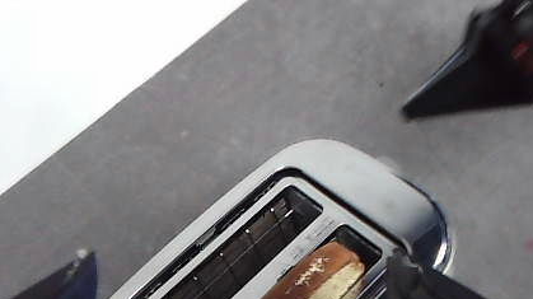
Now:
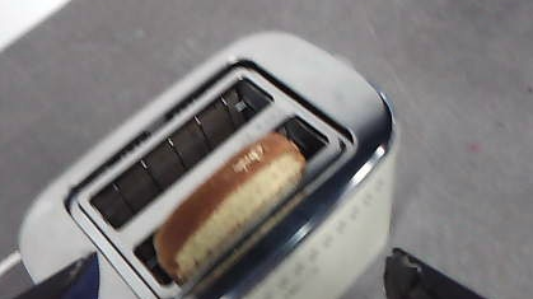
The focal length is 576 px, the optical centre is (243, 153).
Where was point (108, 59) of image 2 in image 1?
[155, 159]
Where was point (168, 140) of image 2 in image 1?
[219, 252]
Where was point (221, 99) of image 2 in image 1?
[270, 209]
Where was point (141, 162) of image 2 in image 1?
[193, 276]
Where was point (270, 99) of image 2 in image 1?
[319, 208]
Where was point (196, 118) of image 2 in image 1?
[246, 229]
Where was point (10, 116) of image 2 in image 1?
[61, 219]
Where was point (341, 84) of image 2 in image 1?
[391, 192]
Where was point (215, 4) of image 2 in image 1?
[256, 102]
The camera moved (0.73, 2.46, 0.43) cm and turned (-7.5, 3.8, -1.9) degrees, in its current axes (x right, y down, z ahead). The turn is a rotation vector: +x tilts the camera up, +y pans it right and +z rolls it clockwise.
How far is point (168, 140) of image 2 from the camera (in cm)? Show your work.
In image 1: (219, 252)
Lens distortion: small
Corrected for the turn = (219, 252) rotated by (7.5, -3.8, 1.9) degrees = (179, 174)
Disparity in y = 174 - 140 = 34 px
Pixels from centre = 174 - 153 = 21 px
Depth = (focal length * move down - pixels from centre * move ahead) / disparity = (576 * 2.46 - 21 * 0.43) / 34 = (1416.96 - 9.03) / 34 = 1407.93 / 34 = 41.4 cm
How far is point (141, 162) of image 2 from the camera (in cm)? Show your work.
In image 1: (193, 276)
Lens distortion: small
Corrected for the turn = (193, 276) rotated by (7.5, -3.8, 1.9) degrees = (153, 197)
Disparity in y = 197 - 162 = 35 px
Pixels from centre = 197 - 153 = 44 px
Depth = (focal length * move down - pixels from centre * move ahead) / disparity = (576 * 2.46 - 44 * 0.43) / 35 = (1416.96 - 18.92) / 35 = 1398.04 / 35 = 39.9 cm
